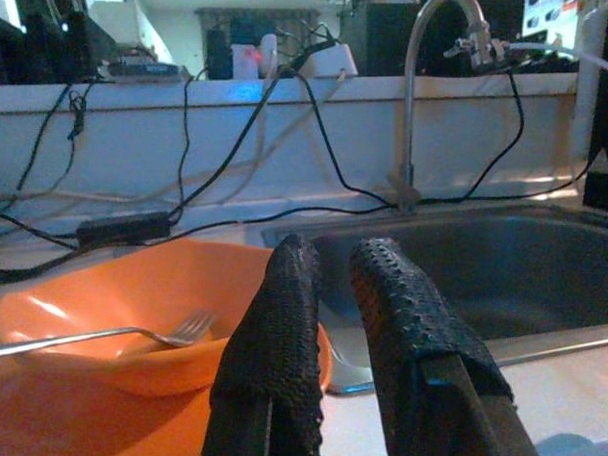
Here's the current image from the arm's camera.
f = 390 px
The photo places the fork seen at (187,333) at a depth of 28.5cm.
Point (67,21) has a depth from the camera of 57.3cm.
Point (51,303) lies at roughly 25.9cm from the camera.
The camera sees point (33,72) at a depth of 58.6cm.
Of point (397,177) and point (62,102), the more remote from the camera is point (397,177).
Point (402,81) lies at roughly 62.1cm from the camera.
A string stretched from the fork seen at (187,333) to point (264,192) would measure 39.5cm.
A straight line from point (397,177) to point (402,81) would be 15.5cm long.
